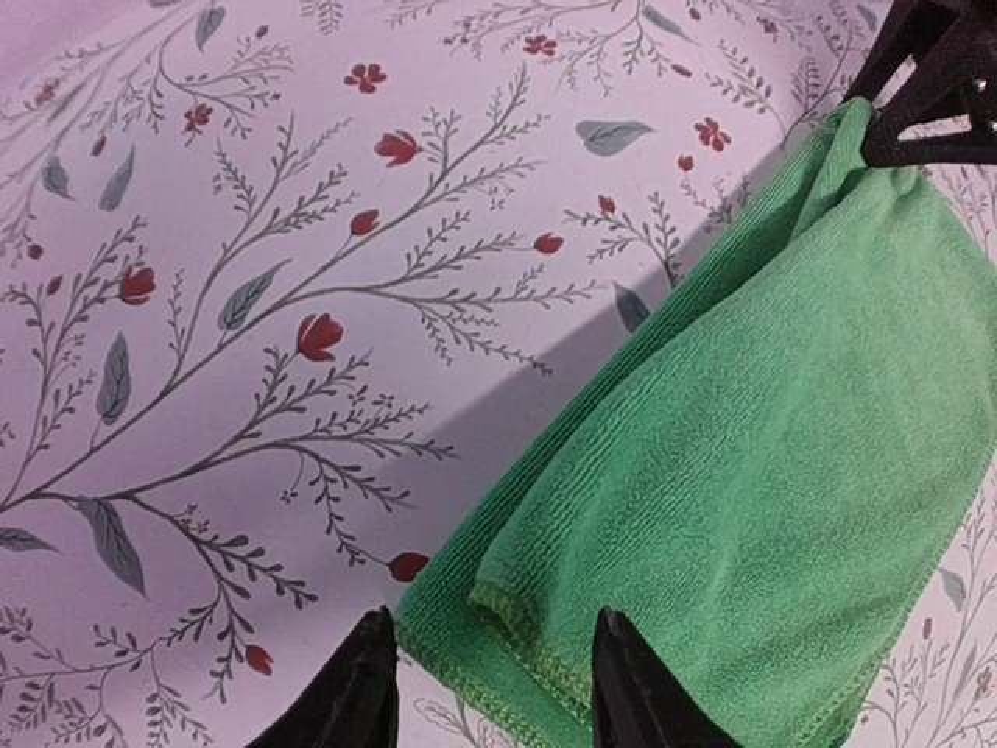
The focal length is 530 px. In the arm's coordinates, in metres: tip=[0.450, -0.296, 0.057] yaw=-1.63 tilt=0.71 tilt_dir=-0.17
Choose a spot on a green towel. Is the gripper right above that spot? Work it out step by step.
Green towel: pixel (756, 486)
Where the gripper would land: (488, 614)
Offset right in the picture ≈ 0.079 m
Offset up in the picture ≈ 0.028 m
Picture right, in the arm's axes = (cos(yaw), sin(yaw)) = (cos(-1.63), sin(-1.63)) = (-0.059, -0.998)
Picture up, in the arm's axes = (-sin(yaw), cos(yaw)) = (0.998, -0.059)
Move = offset right × picture right + offset up × picture up = 0.079 × (-0.059, -0.998) + 0.028 × (0.998, -0.059) = (0.023, -0.080) m
Goal = tip + move = (0.450, -0.296) + (0.023, -0.080) = (0.473, -0.376) m
Distance to move = √(0.023² + (-0.080)²) = 0.083 m
Lined up (within 0.02 m)? 0.083 ≥ 0.02, so no
